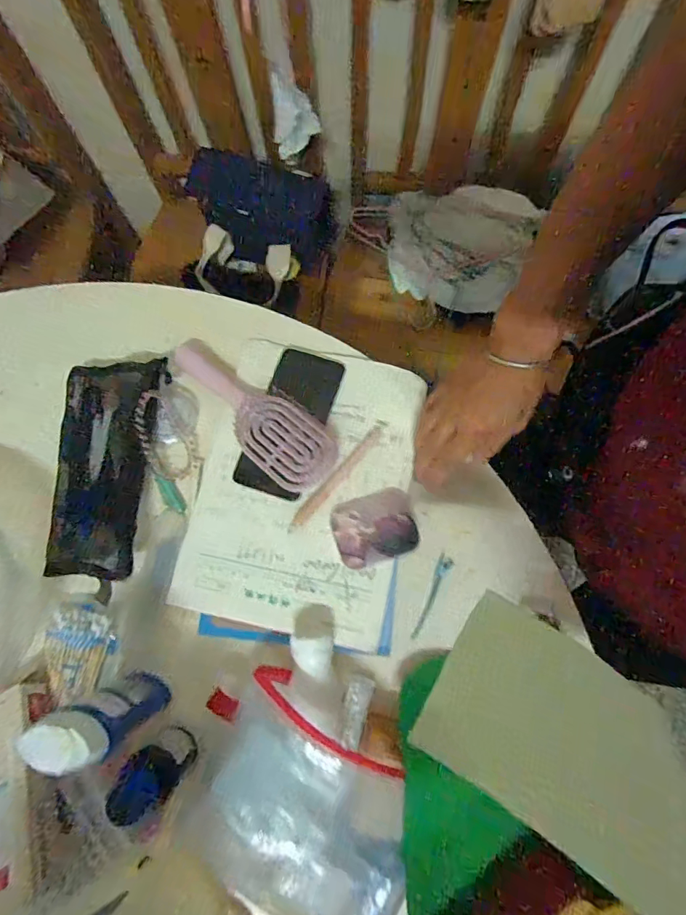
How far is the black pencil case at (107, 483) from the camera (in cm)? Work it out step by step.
Edge pixels: (128, 360), (100, 581)
Real span across the line of sight: about 22.9 cm
Span in pixels = sqrt((128 - 100)^2 + (581 - 360)^2) = 223 px
Focal length: about 460 px
Distance = focal length * real span / span in pixels = 460 * 22.9 / 223 = 47.2 cm
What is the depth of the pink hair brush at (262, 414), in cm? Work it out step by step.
Edge pixels: (174, 353), (328, 475)
Real span across the line of sight: about 20.7 cm
Span in pixels = sqrt((328 - 174)^2 + (475 - 353)^2) = 196 px
Distance = focal length * real span / span in pixels = 460 * 20.7 / 196 = 48.6 cm
